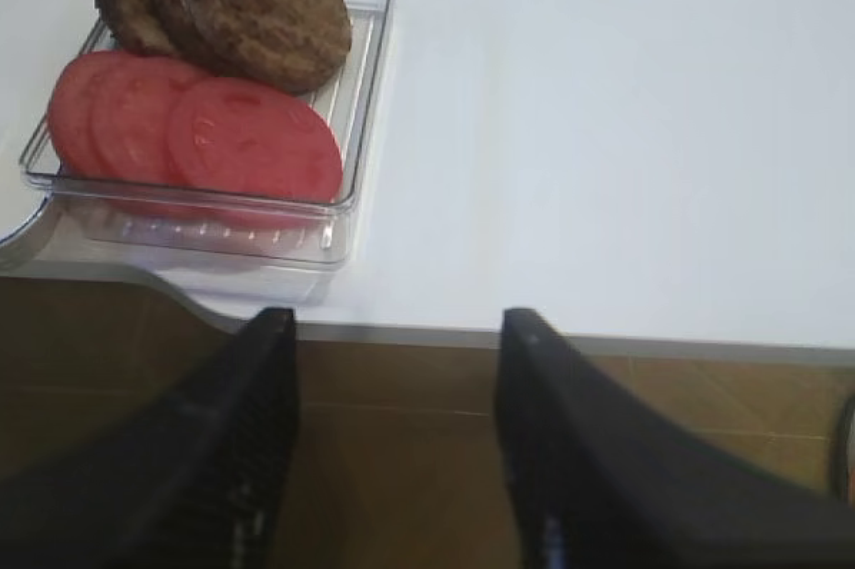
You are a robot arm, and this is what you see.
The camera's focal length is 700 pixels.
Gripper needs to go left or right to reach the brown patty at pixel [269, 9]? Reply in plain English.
With the gripper as reference, the brown patty at pixel [269, 9] sits to the left.

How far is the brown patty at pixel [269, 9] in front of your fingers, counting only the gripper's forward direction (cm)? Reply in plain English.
The forward offset of the brown patty at pixel [269, 9] from the gripper's fingertips along the gripper's axis is 25.6 centimeters.

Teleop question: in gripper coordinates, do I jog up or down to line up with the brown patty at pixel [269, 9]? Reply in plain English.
In gripper coordinates, the vertical direction toward the brown patty at pixel [269, 9] is up.

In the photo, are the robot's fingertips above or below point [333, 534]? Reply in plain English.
In the photo, the robot's fingertips are above point [333, 534].

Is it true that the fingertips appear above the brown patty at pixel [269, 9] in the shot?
No.

